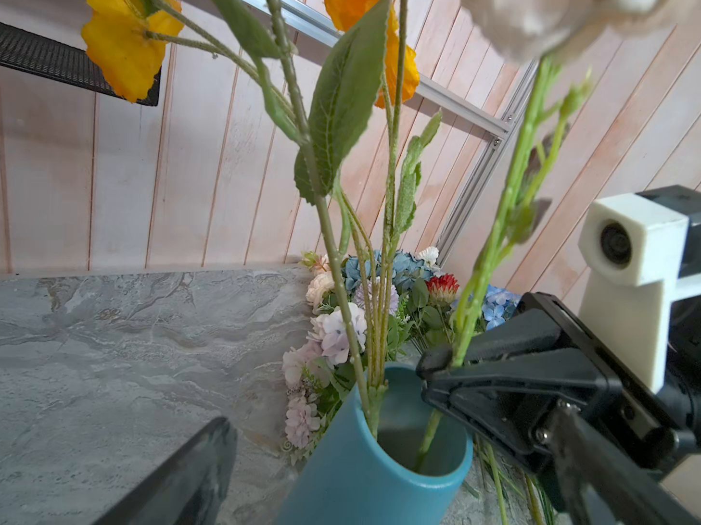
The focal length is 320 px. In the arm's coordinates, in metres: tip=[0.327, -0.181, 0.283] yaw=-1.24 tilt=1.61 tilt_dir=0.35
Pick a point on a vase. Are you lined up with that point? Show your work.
Vase: pixel (357, 483)
Where the gripper would land, going straight down: below the image
Gap right in the image ≈ 0.014 m
Gap up in the image ≈ 0.033 m
Image right, in the arm's axes = (cos(yaw), sin(yaw)) = (cos(-1.24), sin(-1.24)) = (0.325, -0.946)
Image up, in the arm's axes = (-sin(yaw), cos(yaw)) = (0.946, 0.325)
Move = gap right × image right + gap up × image up = 0.014 × (0.325, -0.946) + 0.033 × (0.946, 0.325) = (0.036, -0.003) m
Goal = tip + move = (0.327, -0.181) + (0.036, -0.003) = (0.363, -0.184) m
Length of the move = √(0.036² + (-0.003)²) = 0.036 m
Lined up (within 0.02 m)? 0.036 ≥ 0.02, so no
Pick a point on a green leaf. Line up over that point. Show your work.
Green leaf: pixel (354, 65)
Where the gripper would land, going straight down: below the image
Gap right in the image ≈ -0.046 m
Gap up in the image ≈ 0.061 m
Image right, in the arm's axes = (cos(yaw), sin(yaw)) = (cos(-1.24), sin(-1.24)) = (0.325, -0.946)
Image up, in the arm's axes = (-sin(yaw), cos(yaw)) = (0.946, 0.325)
Move = gap right × image right + gap up × image up = -0.046 × (0.325, -0.946) + 0.061 × (0.946, 0.325) = (0.043, 0.063) m
Goal = tip + move = (0.327, -0.181) + (0.043, 0.063) = (0.370, -0.118) m
Length of the move = √(0.043² + 0.063²) = 0.076 m
Lined up to begin with (within 0.02 m)? 0.076 ≥ 0.02, so no
